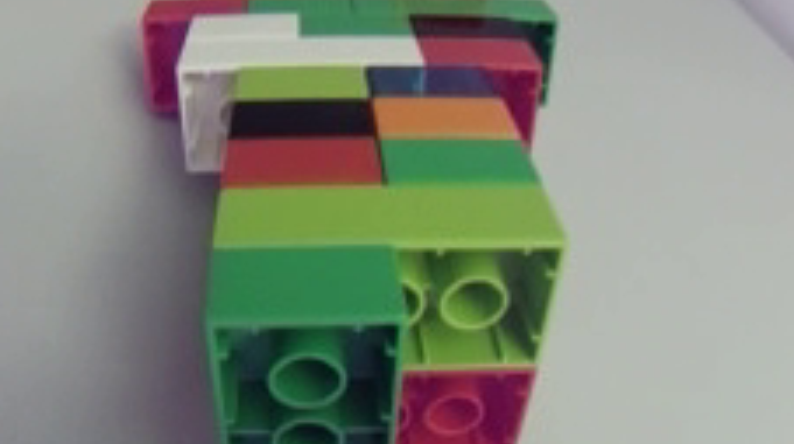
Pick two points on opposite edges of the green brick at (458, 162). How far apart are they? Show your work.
Physical size ~ 3.0 cm
Edge pixels: (383, 162), (529, 162)
Size in pixels = 529 - 383 = 146 px
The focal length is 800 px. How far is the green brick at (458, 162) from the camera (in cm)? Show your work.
Distance from the camera = focal length * physical size / size in pixels = 800 * 3.0 / 146 = 16.4 cm
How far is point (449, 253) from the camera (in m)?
0.15
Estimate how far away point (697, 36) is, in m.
0.41
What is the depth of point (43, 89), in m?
0.25
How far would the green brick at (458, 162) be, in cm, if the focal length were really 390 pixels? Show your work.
Distance from the camera = focal length * physical size / size in pixels = 390 * 3.0 / 146 = 8.0 cm
